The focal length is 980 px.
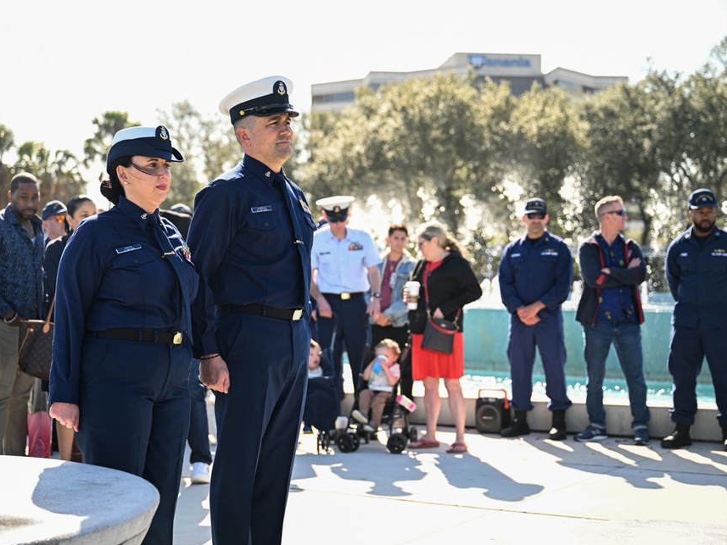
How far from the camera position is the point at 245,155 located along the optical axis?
4391 mm

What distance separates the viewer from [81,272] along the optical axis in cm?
373

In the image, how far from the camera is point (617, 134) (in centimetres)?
4272

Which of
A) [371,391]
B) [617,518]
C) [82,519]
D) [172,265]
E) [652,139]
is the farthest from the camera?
[652,139]

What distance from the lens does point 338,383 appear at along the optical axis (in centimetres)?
944

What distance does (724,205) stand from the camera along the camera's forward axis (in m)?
41.0

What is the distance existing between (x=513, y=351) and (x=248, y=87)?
574 centimetres

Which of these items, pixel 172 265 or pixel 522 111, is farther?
pixel 522 111

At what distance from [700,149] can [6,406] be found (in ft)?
123

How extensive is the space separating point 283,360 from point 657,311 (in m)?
13.5

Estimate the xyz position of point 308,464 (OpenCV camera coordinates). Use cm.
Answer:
(-45, 157, 800)

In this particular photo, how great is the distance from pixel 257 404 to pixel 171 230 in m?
0.81

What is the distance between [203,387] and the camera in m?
7.53

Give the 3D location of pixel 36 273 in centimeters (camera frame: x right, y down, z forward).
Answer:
(-256, 1, 761)

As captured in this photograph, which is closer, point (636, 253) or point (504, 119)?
point (636, 253)

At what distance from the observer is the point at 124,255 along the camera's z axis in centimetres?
378

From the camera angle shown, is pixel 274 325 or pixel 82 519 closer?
pixel 82 519

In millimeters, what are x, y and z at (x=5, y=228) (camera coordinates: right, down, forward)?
(-2752, -339, 7476)

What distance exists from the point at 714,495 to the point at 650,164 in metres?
37.8

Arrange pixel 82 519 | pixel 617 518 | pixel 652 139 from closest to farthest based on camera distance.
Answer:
pixel 82 519 → pixel 617 518 → pixel 652 139

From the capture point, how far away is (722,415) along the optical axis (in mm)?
8378

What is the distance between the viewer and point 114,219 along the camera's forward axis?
12.7 ft

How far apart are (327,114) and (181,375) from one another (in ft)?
184
